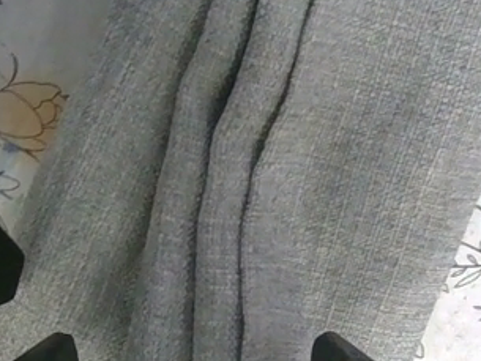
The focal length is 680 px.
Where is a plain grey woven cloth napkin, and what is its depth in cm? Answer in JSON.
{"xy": [339, 11], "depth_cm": 13.9}
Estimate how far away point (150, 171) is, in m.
0.15
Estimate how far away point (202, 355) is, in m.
0.15
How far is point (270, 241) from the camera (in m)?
0.15
